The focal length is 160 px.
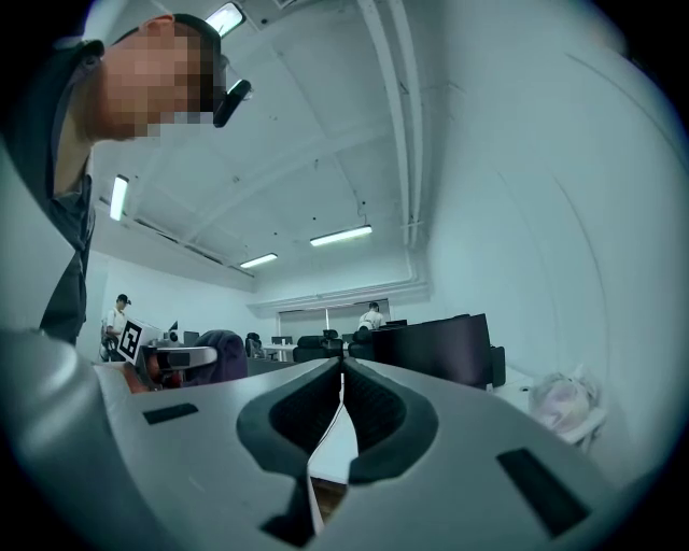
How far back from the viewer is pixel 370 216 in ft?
10.600

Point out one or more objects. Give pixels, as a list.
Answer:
- plastic bag (560, 403)

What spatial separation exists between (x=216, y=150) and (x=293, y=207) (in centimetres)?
156.9

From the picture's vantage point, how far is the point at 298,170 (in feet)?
7.048

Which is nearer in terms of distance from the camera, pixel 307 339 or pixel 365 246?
pixel 307 339

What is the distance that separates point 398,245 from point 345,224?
1.348 m

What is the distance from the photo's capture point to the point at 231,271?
4123mm

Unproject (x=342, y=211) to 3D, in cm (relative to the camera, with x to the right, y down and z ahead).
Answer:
(-4.6, -126.2, 304.7)

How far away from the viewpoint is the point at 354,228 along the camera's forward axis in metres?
2.768

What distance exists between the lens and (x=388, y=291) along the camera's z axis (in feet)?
12.265

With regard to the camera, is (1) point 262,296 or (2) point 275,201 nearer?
(2) point 275,201

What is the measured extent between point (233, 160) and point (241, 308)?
3692 mm

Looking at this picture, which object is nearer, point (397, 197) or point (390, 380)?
point (390, 380)

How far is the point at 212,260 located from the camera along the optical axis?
3.595 m

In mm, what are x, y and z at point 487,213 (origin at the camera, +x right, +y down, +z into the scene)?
(1137, -503, 1018)

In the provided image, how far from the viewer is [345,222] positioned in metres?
3.325

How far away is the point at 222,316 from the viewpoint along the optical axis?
3.504 m

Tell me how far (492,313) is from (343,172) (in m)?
2.533
